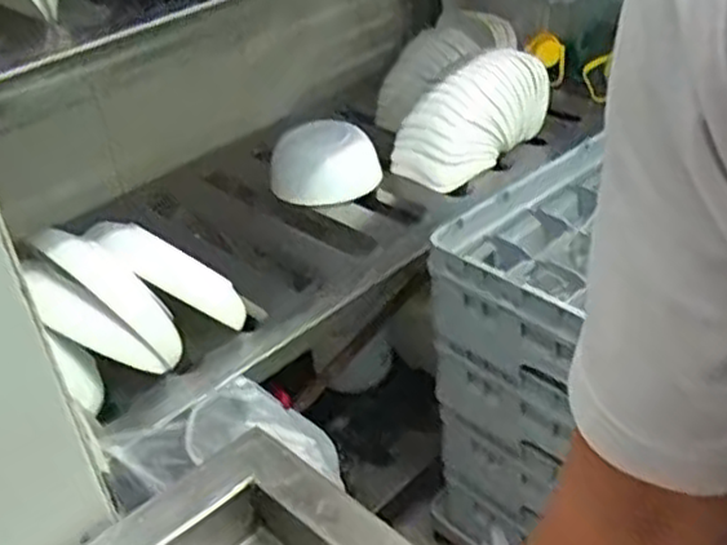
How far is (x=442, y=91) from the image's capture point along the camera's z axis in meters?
1.29

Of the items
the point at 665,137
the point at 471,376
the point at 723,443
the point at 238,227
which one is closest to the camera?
the point at 665,137

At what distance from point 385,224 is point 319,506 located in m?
0.81

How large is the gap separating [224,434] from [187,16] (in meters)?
0.43

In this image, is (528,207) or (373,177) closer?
(528,207)

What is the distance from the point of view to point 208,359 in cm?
103.9

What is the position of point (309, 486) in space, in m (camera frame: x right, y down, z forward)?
(-0.038, 0.148, 0.596)

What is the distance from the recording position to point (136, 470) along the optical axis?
0.92 m

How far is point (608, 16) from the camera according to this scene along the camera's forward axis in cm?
156.2

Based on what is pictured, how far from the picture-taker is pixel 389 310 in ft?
4.70

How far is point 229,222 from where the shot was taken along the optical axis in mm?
1453

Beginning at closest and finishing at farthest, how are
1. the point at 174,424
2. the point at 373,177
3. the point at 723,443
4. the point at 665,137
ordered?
the point at 665,137 → the point at 723,443 → the point at 174,424 → the point at 373,177

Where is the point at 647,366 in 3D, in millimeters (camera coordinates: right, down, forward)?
(103, 34, 308)

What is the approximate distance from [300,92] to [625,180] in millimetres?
1220

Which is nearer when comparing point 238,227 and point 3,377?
point 3,377

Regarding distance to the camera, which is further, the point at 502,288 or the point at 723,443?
the point at 502,288

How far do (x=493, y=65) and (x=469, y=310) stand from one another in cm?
44.3

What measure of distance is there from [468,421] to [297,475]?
60.5 centimetres

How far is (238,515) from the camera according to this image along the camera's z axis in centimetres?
60.0

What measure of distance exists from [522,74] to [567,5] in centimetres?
31.5

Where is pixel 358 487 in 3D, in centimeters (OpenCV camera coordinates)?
(-0.8, 33.6, 134.3)

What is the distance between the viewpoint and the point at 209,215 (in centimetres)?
143.2

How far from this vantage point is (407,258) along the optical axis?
45.47 inches
